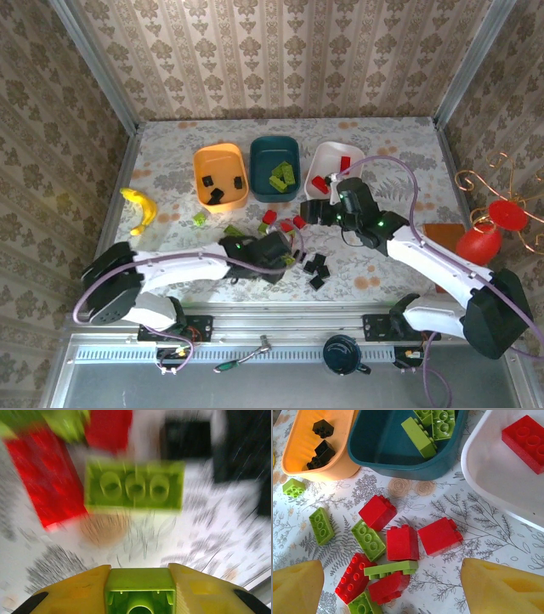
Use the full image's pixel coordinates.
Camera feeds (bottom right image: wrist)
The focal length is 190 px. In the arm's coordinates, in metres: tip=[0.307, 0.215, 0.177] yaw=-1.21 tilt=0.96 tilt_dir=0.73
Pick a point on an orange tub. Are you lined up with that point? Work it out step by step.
Orange tub: at (332, 469)
Where the gripper would land if it went straight down: (454, 576)
Offset right in the image ≈ -0.155 m
Offset up in the image ≈ 0.163 m
Image right, in the arm's axes = (cos(yaw), sin(yaw)) = (cos(-1.21), sin(-1.21)) = (0.353, -0.936)
Image up, in the arm's axes = (-sin(yaw), cos(yaw)) = (0.936, 0.353)
Move = offset right × image right + offset up × image up = -0.155 × (0.353, -0.936) + 0.163 × (0.936, 0.353) = (0.098, 0.203) m
New position = tip + move = (0.307, 0.215) + (0.098, 0.203) = (0.405, 0.418) m
Distance to move = √(0.098² + 0.203²) = 0.225 m
Lined up (within 0.02 m)? 0.225 ≥ 0.02, so no
